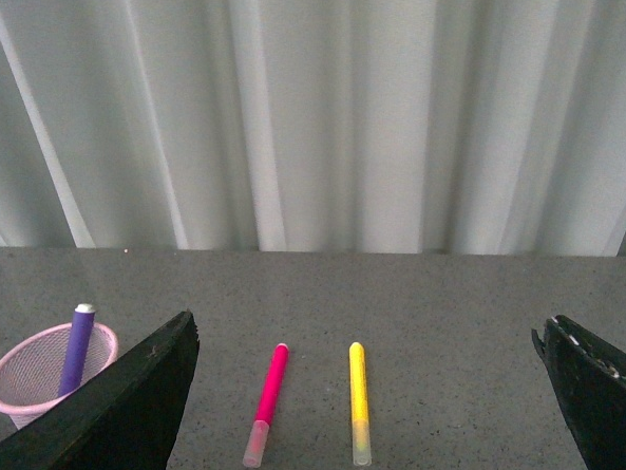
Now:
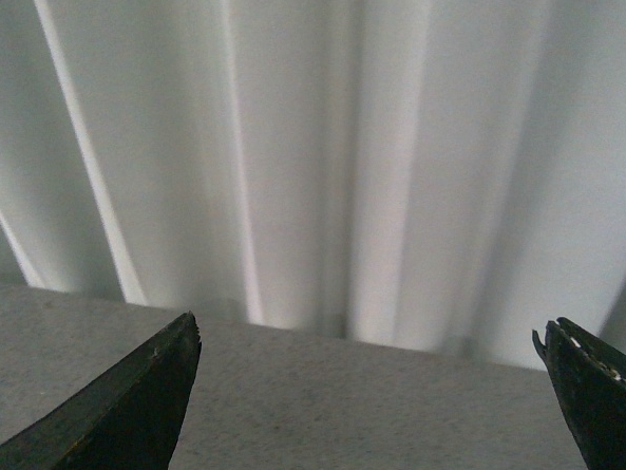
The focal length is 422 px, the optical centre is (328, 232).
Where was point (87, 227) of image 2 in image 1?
[36, 185]
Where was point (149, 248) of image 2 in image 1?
[91, 193]
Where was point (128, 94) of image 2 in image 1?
[60, 66]
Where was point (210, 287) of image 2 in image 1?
[146, 226]
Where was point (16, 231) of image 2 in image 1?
out of view
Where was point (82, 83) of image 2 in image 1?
[22, 58]
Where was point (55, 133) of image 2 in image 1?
[2, 105]
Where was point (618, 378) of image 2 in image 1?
on the gripper
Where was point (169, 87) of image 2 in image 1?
[92, 59]
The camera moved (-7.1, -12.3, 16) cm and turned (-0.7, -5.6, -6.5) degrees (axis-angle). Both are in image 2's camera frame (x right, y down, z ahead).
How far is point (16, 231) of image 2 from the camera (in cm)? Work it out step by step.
Match in image 1: out of view, so can't triangulate
Estimated depth ≈ 51.1 cm
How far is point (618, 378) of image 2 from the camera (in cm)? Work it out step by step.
Match in image 1: it moves with the camera, so can't triangulate
Estimated depth ≈ 7.4 cm
